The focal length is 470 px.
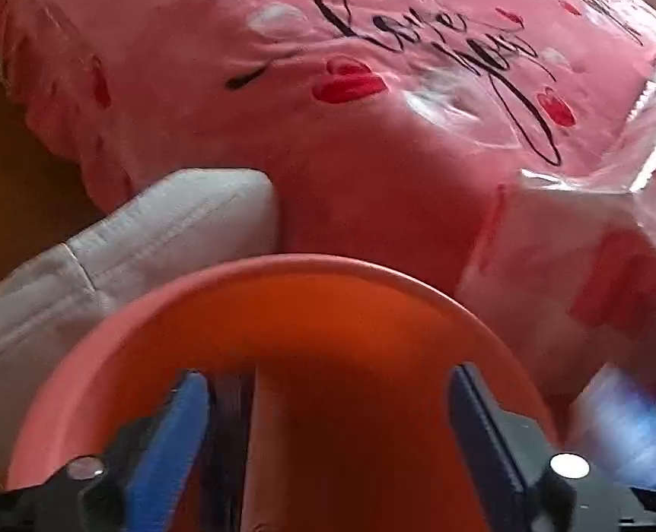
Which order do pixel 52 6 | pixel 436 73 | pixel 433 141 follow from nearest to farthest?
pixel 433 141 → pixel 436 73 → pixel 52 6

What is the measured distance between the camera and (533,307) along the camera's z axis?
22.3cm

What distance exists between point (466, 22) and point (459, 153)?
27.3 centimetres

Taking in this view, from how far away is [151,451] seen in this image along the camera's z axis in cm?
8.5

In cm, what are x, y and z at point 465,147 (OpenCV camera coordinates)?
(9.0, -7.7, 29.0)

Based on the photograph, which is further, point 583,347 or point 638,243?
point 583,347

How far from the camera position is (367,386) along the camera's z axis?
0.707ft

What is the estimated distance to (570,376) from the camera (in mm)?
213

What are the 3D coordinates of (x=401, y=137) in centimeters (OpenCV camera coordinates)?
(4.7, -8.2, 28.6)

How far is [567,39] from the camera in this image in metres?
0.53

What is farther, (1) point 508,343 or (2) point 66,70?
(2) point 66,70

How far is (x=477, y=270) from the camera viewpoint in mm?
246

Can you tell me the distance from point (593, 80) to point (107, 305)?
557 mm

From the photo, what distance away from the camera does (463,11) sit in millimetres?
475

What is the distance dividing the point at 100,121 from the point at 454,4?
1.405 feet

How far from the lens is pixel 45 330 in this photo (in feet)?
0.58

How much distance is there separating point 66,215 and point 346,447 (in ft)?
2.16

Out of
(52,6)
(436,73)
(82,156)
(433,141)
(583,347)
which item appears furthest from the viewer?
(82,156)

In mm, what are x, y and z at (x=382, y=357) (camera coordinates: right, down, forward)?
(24, 41, 206)

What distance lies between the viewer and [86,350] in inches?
5.64

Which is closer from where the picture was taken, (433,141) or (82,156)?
(433,141)

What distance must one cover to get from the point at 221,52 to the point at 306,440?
281mm

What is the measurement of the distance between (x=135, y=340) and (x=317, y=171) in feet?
0.59
